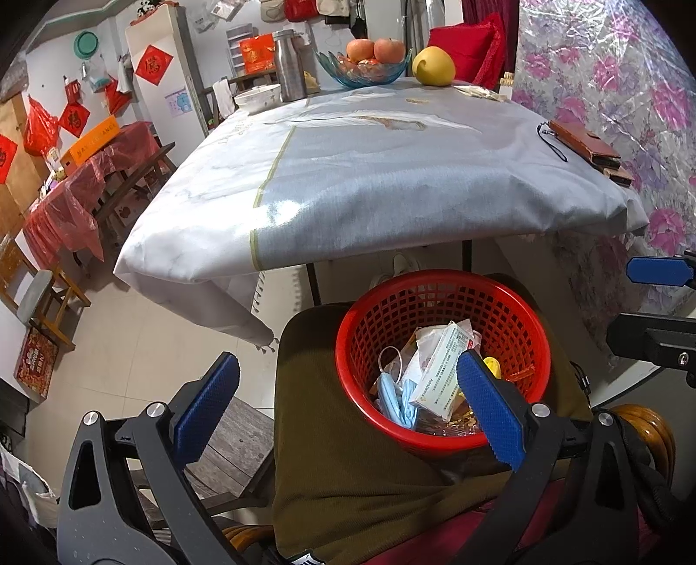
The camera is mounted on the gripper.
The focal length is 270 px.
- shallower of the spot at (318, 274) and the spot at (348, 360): The spot at (348, 360)
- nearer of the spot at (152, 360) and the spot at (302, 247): The spot at (302, 247)
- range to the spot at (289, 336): 0.319 m
